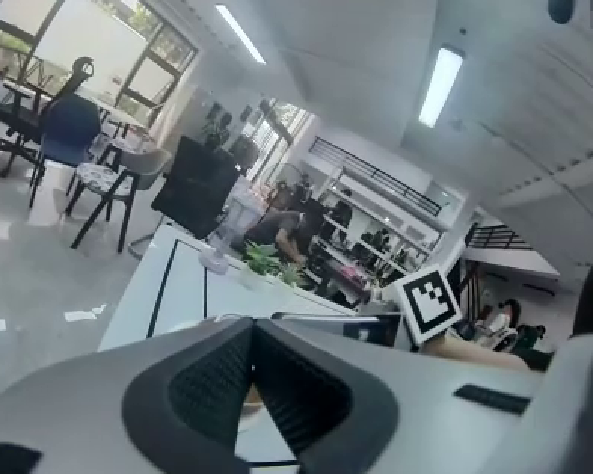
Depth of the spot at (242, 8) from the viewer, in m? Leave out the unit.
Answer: 2.079
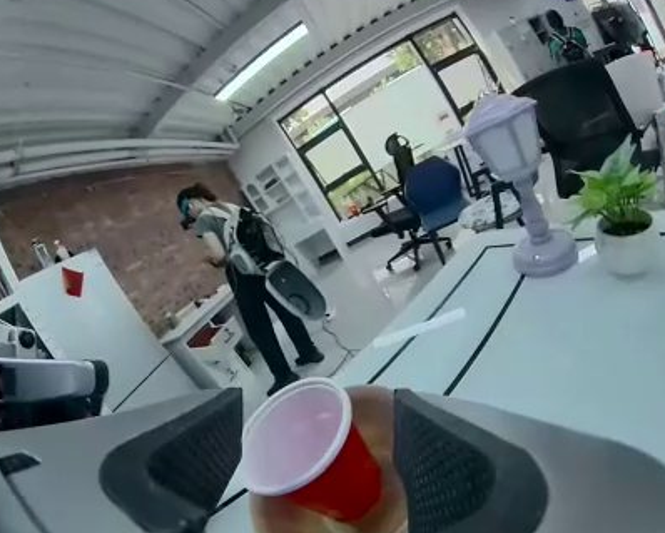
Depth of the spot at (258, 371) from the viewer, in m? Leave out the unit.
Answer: 2.127
